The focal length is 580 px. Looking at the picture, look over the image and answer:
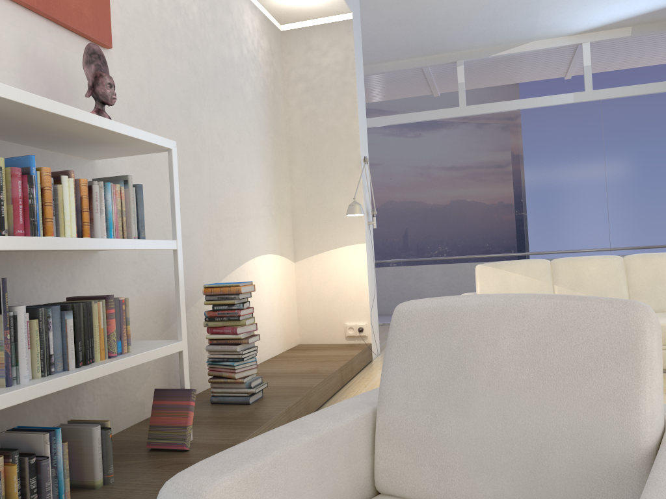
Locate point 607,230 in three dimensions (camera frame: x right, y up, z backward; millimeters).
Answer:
(3401, 230, -7156)

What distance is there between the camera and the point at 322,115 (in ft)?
17.8

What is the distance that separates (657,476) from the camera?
0.96 metres

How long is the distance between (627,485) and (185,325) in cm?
201

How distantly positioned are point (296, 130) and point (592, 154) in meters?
3.97

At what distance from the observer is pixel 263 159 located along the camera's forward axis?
493 centimetres

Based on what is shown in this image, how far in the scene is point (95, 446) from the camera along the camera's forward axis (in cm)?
214

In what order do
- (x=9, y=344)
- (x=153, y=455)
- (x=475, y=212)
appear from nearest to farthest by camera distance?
1. (x=9, y=344)
2. (x=153, y=455)
3. (x=475, y=212)

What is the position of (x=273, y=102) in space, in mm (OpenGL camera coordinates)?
(-540, 1337, -5235)

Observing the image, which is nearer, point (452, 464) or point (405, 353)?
point (452, 464)

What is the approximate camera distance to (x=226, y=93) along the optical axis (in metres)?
4.30

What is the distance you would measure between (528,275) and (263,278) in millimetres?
2276

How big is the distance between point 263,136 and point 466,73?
4.44m

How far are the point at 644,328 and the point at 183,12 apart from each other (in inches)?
137

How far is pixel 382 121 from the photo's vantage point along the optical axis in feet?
25.9

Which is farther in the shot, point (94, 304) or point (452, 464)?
point (94, 304)

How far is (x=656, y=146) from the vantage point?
7002 mm

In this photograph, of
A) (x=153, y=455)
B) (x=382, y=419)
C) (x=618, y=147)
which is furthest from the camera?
(x=618, y=147)

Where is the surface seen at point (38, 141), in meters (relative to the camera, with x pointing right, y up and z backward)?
(-1.21, 0.44, -2.36)

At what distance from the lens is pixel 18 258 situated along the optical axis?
234 centimetres

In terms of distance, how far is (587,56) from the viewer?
7188 mm

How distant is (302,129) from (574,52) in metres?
4.33

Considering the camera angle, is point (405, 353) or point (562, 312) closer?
point (562, 312)
